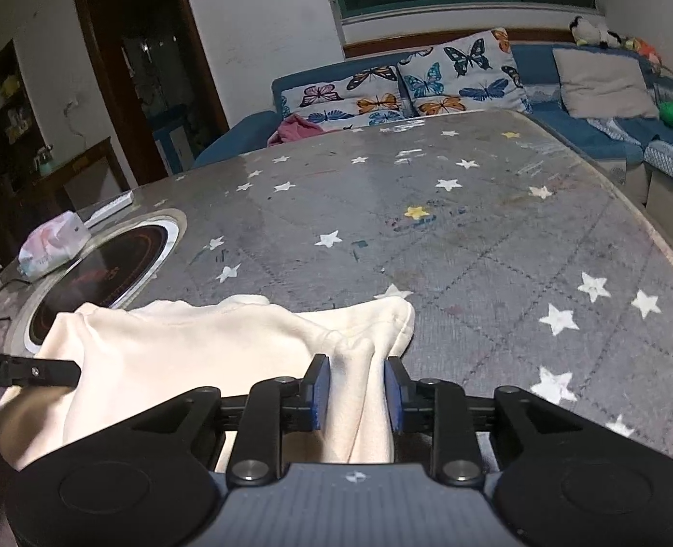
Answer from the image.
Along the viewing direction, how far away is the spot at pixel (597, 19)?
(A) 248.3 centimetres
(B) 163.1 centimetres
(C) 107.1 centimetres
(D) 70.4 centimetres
(B) 163.1 centimetres
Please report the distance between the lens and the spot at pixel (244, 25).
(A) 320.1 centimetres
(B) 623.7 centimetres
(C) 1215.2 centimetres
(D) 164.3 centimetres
(D) 164.3 centimetres
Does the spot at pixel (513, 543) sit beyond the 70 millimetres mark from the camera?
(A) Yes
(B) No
(B) No
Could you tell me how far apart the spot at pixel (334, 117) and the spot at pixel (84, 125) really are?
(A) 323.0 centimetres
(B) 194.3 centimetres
(B) 194.3 centimetres
